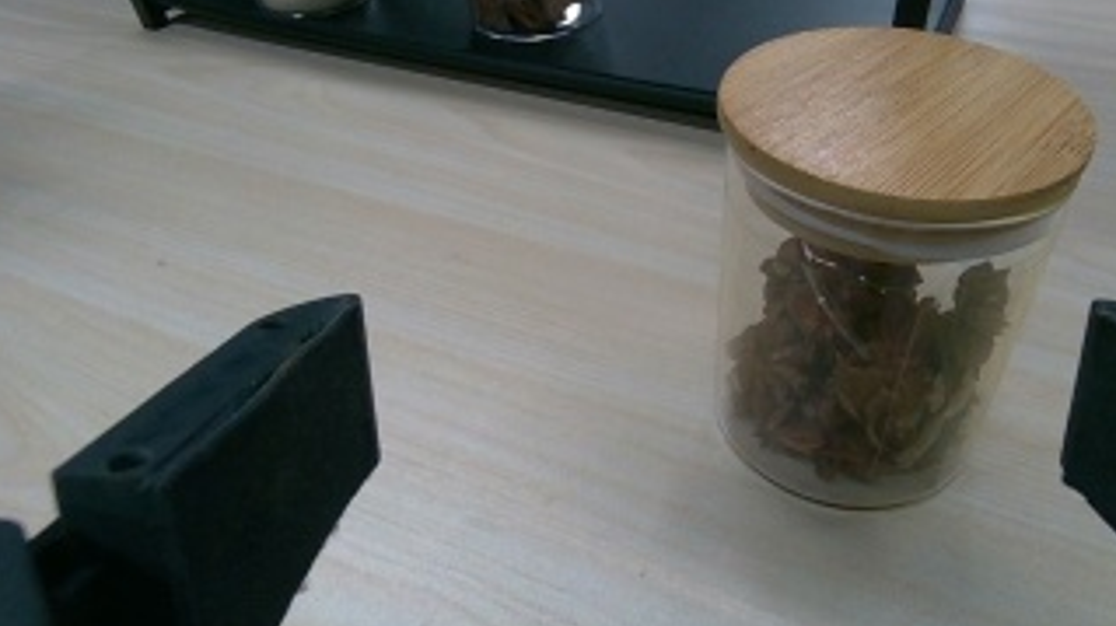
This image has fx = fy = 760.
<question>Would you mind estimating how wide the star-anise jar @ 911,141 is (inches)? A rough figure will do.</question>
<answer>2 in</answer>
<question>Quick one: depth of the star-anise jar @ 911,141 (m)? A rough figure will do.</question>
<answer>0.13 m</answer>
